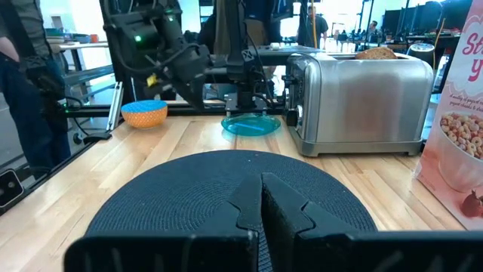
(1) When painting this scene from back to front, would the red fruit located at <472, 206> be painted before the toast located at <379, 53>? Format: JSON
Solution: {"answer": "no"}
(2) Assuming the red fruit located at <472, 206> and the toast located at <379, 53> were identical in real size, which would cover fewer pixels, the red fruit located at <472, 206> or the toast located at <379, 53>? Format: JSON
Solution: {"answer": "the toast"}
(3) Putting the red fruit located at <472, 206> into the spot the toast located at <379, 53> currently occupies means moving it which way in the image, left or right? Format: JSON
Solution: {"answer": "left"}
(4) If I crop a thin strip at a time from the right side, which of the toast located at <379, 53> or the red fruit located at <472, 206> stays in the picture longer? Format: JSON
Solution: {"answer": "the toast"}
